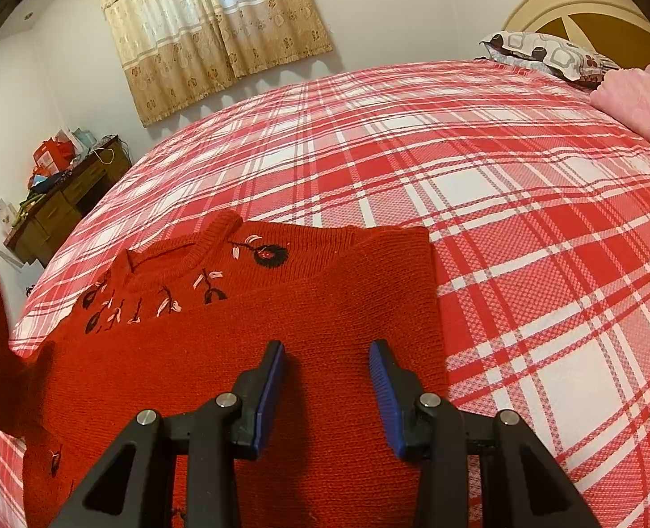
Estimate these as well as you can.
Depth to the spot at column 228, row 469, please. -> roughly 0.047 metres
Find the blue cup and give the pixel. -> blue cup not found
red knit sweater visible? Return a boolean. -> true
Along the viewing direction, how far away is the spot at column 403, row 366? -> roughly 0.105 metres
